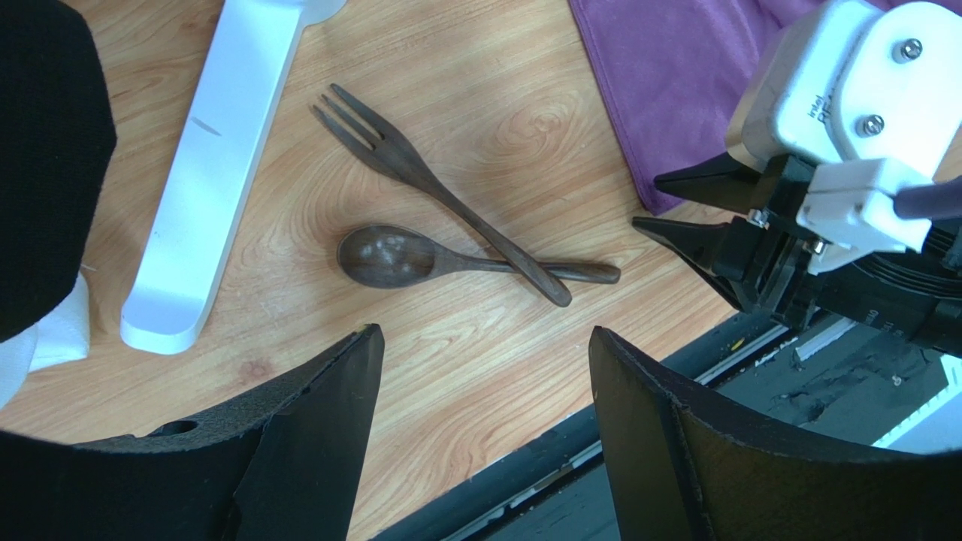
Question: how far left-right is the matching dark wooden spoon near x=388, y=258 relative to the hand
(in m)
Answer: Left: 0.048 m.

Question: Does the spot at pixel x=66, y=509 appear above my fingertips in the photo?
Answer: No.

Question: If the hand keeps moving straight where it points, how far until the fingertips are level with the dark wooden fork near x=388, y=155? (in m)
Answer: Approximately 0.122 m.

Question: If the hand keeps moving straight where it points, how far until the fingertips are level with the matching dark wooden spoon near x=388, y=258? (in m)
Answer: Approximately 0.077 m.

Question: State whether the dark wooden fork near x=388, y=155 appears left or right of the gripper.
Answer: Left.

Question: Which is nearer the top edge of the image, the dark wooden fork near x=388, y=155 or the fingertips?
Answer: The dark wooden fork near x=388, y=155.

